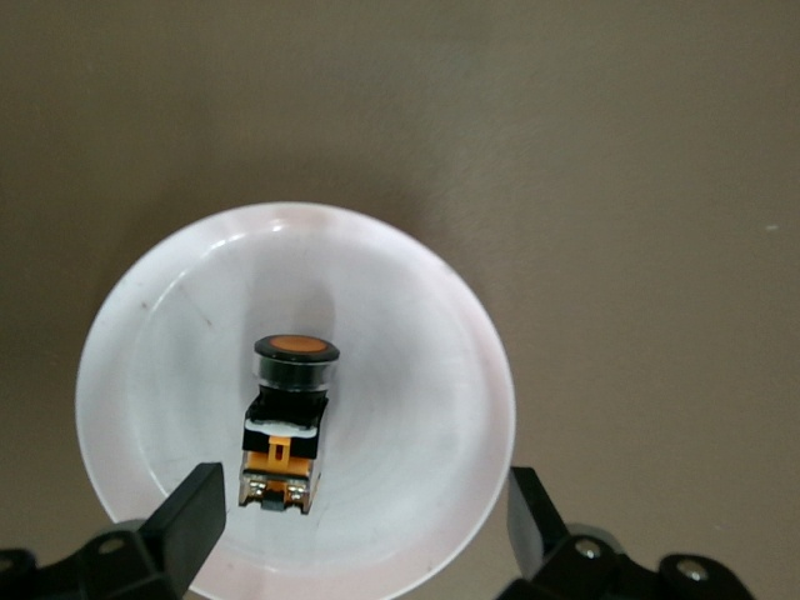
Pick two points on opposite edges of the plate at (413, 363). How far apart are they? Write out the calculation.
True size ≈ 18.5 cm
Edge pixels: (75, 401), (515, 401)
Size in pixels = 515 − 75 = 440 px
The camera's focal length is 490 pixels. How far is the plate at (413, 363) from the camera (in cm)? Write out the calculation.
Depth = focal length × true size ÷ size in pixels = 490 × 18.5 ÷ 440 = 20.6 cm
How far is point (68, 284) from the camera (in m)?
0.213
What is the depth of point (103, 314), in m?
0.198
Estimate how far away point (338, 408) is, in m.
0.222
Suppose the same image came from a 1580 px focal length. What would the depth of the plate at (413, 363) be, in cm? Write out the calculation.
Depth = focal length × true size ÷ size in pixels = 1580 × 18.5 ÷ 440 = 66.4 cm
